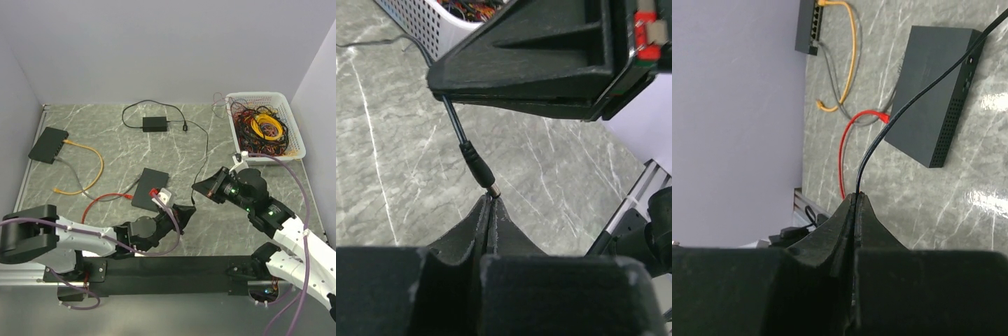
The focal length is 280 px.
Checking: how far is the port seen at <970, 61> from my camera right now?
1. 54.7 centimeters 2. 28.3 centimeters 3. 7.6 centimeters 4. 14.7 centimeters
2.
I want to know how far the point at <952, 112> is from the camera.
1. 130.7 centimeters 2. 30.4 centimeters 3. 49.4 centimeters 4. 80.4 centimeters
2.
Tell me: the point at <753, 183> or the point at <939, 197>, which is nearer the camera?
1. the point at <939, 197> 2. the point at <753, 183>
1.
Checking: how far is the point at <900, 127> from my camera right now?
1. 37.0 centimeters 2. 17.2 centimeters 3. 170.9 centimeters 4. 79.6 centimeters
1.
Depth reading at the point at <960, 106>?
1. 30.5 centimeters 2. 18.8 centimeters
1.
